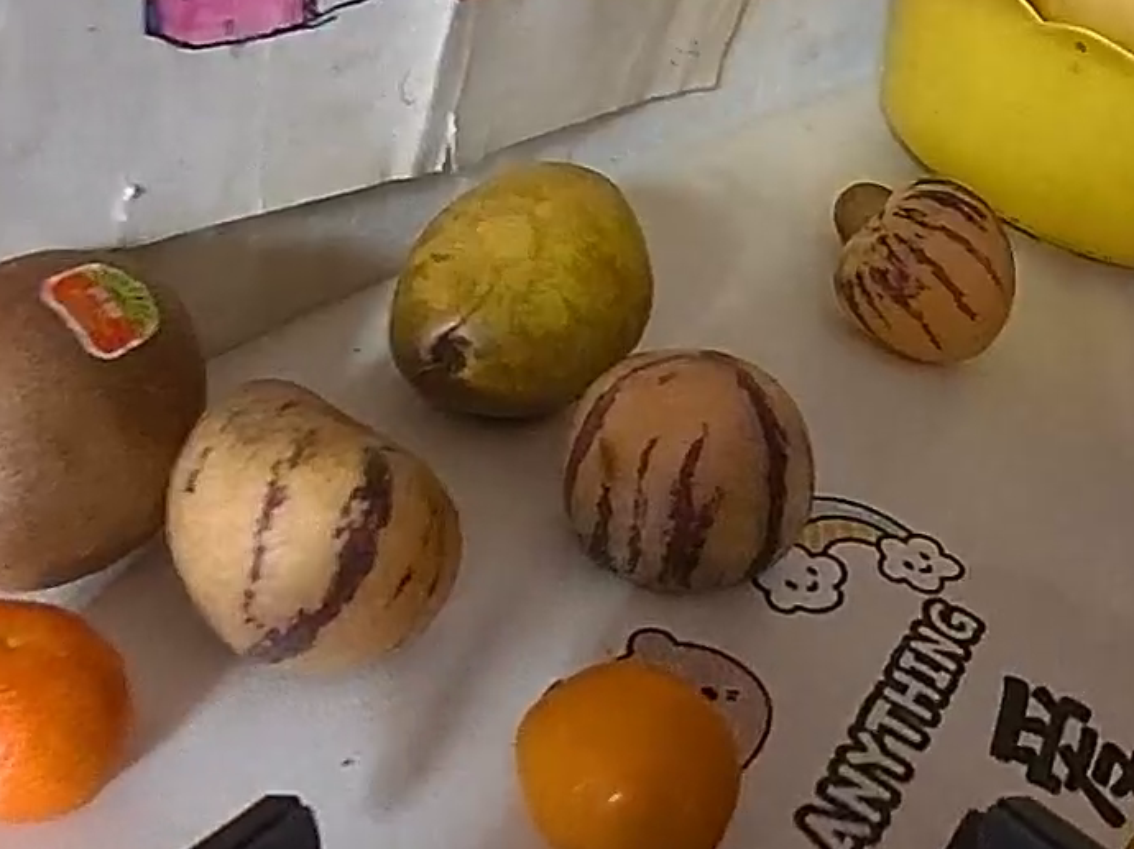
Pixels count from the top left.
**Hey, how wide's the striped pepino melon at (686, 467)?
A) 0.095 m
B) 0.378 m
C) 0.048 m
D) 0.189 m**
C

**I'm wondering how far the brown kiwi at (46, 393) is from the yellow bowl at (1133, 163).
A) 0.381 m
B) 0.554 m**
A

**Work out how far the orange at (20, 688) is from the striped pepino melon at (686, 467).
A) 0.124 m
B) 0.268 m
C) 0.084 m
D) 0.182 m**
A

